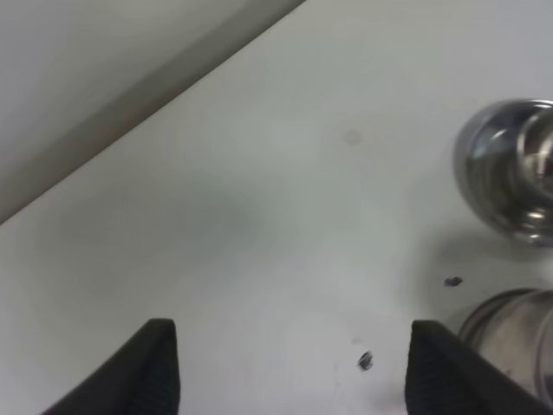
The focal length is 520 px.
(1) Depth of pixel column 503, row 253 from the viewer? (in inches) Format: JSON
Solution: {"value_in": 12.4}
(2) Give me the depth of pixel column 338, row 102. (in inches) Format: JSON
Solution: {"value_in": 13.8}
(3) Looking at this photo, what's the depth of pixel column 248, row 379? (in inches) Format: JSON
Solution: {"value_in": 11.8}
